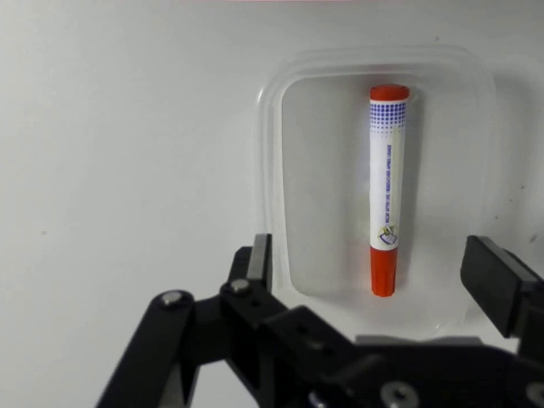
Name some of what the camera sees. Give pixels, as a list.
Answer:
- clear bowl (269, 169)

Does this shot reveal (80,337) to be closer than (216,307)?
No

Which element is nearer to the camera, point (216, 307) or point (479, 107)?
point (216, 307)

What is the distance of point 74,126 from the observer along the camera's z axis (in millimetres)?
234

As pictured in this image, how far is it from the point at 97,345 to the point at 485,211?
0.271 m

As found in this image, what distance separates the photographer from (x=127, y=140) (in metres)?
0.238

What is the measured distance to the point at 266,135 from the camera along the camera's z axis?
24.1 cm

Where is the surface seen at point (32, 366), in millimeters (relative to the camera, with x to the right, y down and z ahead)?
(-158, 108, 286)

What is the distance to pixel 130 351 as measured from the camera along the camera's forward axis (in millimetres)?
95

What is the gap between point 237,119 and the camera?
9.32 inches

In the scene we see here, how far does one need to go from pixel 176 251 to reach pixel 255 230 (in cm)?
5.1

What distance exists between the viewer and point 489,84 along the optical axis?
0.772 feet

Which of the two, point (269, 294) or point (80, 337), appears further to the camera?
point (80, 337)

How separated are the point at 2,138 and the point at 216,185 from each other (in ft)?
0.378

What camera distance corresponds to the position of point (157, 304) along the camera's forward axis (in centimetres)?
11.1

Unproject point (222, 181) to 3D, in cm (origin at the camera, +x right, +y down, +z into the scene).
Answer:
(-2.9, -1.4, 24.9)

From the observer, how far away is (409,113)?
240 mm

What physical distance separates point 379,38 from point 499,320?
0.159m
